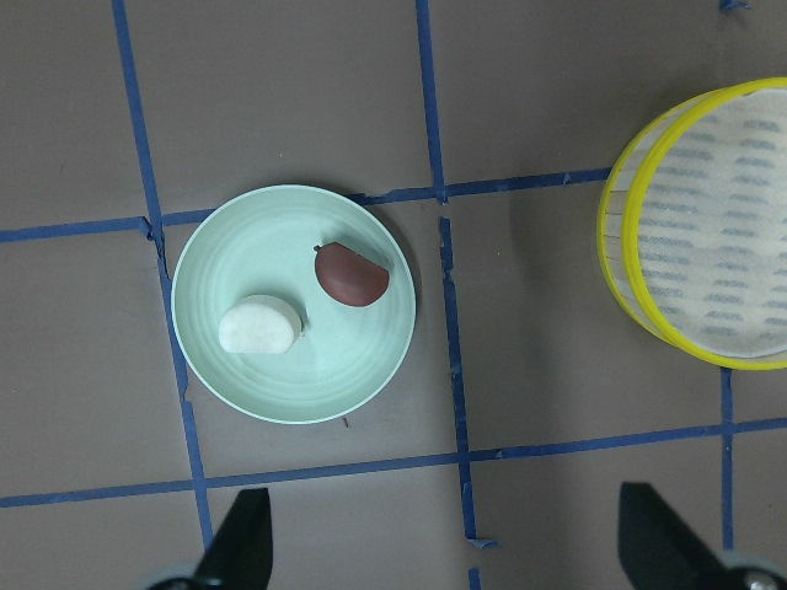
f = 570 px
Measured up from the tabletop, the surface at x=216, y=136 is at 0.0 cm.
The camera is 49.0 cm above the tabletop.
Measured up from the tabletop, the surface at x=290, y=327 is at 3.9 cm.
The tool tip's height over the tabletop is 34.2 cm.
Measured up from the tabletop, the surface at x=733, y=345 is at 4.1 cm.
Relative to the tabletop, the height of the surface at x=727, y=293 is 3.9 cm.
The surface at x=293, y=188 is 2.6 cm above the tabletop.
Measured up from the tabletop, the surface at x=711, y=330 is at 3.8 cm.
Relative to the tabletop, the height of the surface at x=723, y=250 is 3.5 cm.
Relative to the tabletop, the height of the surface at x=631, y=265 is 6.3 cm.
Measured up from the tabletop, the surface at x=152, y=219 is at 0.0 cm.
